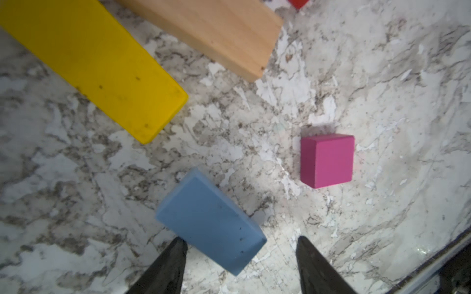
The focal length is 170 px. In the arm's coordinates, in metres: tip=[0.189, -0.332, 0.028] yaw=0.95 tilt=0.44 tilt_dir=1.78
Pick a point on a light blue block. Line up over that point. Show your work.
Light blue block: pixel (208, 218)
Where the gripper would land: (237, 243)
Offset right in the picture ≈ -0.016 m
Offset up in the picture ≈ 0.018 m
Picture right, in the arm's axes = (cos(yaw), sin(yaw)) = (cos(0.95), sin(0.95)) = (0.582, 0.813)
Picture up, in the arm's axes = (-sin(yaw), cos(yaw)) = (-0.813, 0.582)
Move = offset right × picture right + offset up × picture up = -0.016 × (0.582, 0.813) + 0.018 × (-0.813, 0.582) = (-0.024, -0.003) m
Goal = tip + move = (0.189, -0.332) + (-0.024, -0.003) = (0.165, -0.335) m
Distance to move = √((-0.024)² + (-0.003)²) = 0.024 m
Lined up before moving (within 0.02 m)? 0.024 ≥ 0.02, so no
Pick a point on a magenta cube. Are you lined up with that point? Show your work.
Magenta cube: pixel (327, 160)
Where the gripper would land: (237, 243)
Offset right in the picture ≈ 0.058 m
Offset up in the picture ≈ 0.043 m
Picture right, in the arm's axes = (cos(yaw), sin(yaw)) = (cos(0.95), sin(0.95)) = (0.582, 0.813)
Picture up, in the arm's axes = (-sin(yaw), cos(yaw)) = (-0.813, 0.582)
Move = offset right × picture right + offset up × picture up = 0.058 × (0.582, 0.813) + 0.043 × (-0.813, 0.582) = (-0.001, 0.072) m
Goal = tip + move = (0.189, -0.332) + (-0.001, 0.072) = (0.188, -0.260) m
Distance to move = √((-0.001)² + 0.072²) = 0.072 m
Lined up (within 0.02 m)? 0.072 ≥ 0.02, so no
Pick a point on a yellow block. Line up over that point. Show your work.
Yellow block: pixel (97, 64)
Where the gripper would land: (237, 243)
Offset right in the picture ≈ -0.058 m
Offset up in the picture ≈ 0.086 m
Picture right, in the arm's axes = (cos(yaw), sin(yaw)) = (cos(0.95), sin(0.95)) = (0.582, 0.813)
Picture up, in the arm's axes = (-sin(yaw), cos(yaw)) = (-0.813, 0.582)
Move = offset right × picture right + offset up × picture up = -0.058 × (0.582, 0.813) + 0.086 × (-0.813, 0.582) = (-0.104, 0.003) m
Goal = tip + move = (0.189, -0.332) + (-0.104, 0.003) = (0.085, -0.329) m
Distance to move = √((-0.104)² + 0.003²) = 0.104 m
Lined up before moving (within 0.02 m)? 0.104 ≥ 0.02, so no
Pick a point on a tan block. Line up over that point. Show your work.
Tan block: pixel (211, 33)
Where the gripper would land: (237, 243)
Offset right in the picture ≈ -0.012 m
Offset up in the picture ≈ 0.102 m
Picture right, in the arm's axes = (cos(yaw), sin(yaw)) = (cos(0.95), sin(0.95)) = (0.582, 0.813)
Picture up, in the arm's axes = (-sin(yaw), cos(yaw)) = (-0.813, 0.582)
Move = offset right × picture right + offset up × picture up = -0.012 × (0.582, 0.813) + 0.102 × (-0.813, 0.582) = (-0.090, 0.050) m
Goal = tip + move = (0.189, -0.332) + (-0.090, 0.050) = (0.099, -0.282) m
Distance to move = √((-0.090)² + 0.050²) = 0.103 m
Lined up before moving (within 0.02 m)? 0.103 ≥ 0.02, so no
